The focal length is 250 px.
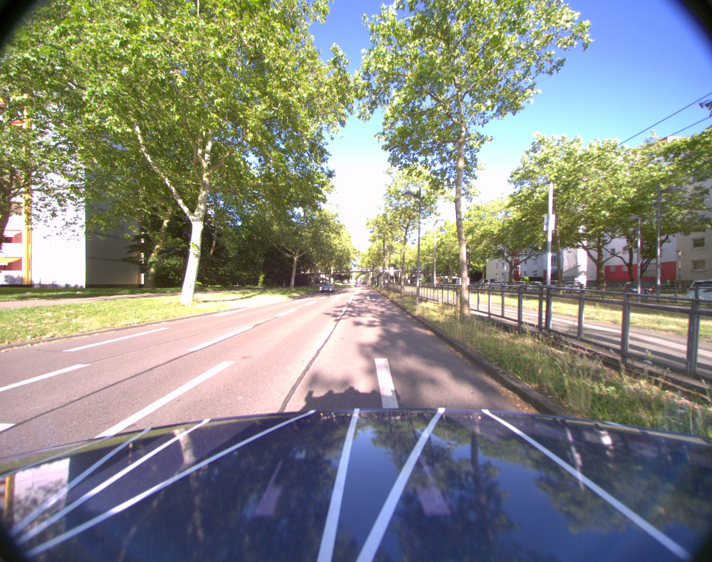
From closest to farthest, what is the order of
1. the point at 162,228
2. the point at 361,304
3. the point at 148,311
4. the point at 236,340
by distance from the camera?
1. the point at 236,340
2. the point at 148,311
3. the point at 361,304
4. the point at 162,228

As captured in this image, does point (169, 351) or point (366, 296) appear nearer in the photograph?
point (169, 351)

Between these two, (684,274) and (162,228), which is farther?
(684,274)

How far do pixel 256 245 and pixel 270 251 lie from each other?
764 centimetres

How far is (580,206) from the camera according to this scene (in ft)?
73.2

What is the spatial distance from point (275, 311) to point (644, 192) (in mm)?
30289

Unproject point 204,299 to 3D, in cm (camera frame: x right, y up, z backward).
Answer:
(-1046, -108, -1712)

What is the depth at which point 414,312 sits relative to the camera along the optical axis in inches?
441

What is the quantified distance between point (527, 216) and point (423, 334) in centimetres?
2387

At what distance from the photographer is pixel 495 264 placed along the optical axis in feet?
233

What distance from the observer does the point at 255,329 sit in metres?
9.24

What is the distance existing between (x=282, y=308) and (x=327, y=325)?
7.58 meters

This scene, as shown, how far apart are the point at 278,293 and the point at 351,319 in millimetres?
17216

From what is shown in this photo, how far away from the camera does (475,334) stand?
6186 millimetres

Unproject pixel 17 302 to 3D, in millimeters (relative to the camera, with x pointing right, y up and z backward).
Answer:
(-16268, -899, -11957)

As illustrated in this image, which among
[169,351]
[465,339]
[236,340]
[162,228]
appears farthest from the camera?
[162,228]

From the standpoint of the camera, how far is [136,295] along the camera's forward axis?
17.9 metres

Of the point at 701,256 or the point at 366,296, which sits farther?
the point at 701,256

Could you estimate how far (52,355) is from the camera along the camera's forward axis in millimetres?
6203

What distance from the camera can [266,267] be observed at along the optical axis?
4729 centimetres

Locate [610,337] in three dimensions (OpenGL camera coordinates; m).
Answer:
(5.37, -1.13, -5.30)

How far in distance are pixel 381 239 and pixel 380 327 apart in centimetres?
2786

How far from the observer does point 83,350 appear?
6639mm
